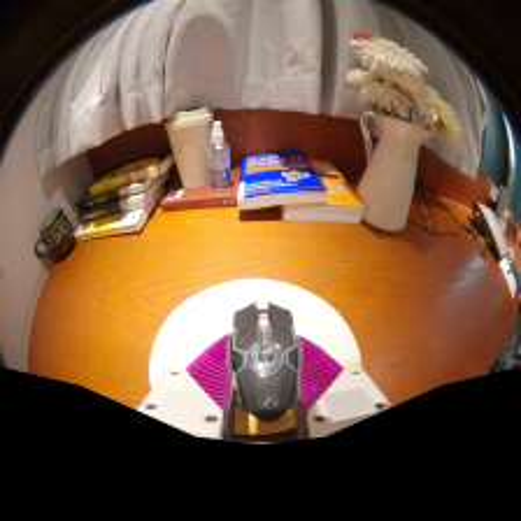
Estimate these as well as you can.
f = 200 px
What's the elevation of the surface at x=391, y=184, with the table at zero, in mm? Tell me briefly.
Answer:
Measured up from the table, the surface at x=391, y=184 is at 93 mm.
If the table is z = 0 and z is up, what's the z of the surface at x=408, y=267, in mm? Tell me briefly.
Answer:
Relative to the table, the height of the surface at x=408, y=267 is 0 mm.
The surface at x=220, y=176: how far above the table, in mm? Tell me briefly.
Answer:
Relative to the table, the height of the surface at x=220, y=176 is 59 mm.
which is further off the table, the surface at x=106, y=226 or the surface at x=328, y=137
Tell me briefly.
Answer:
The one that's higher is the surface at x=328, y=137.
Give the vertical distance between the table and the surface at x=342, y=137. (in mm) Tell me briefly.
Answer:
The surface at x=342, y=137 is 113 mm above the table.
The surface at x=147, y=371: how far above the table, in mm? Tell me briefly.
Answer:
Relative to the table, the height of the surface at x=147, y=371 is 0 mm.
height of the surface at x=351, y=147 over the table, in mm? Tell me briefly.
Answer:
The surface at x=351, y=147 is 88 mm above the table.
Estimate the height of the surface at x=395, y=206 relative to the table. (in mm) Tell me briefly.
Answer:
Relative to the table, the height of the surface at x=395, y=206 is 56 mm.
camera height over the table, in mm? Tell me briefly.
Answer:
The lens's height over the table is 214 mm.
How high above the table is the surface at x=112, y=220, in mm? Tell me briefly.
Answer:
Measured up from the table, the surface at x=112, y=220 is at 25 mm.
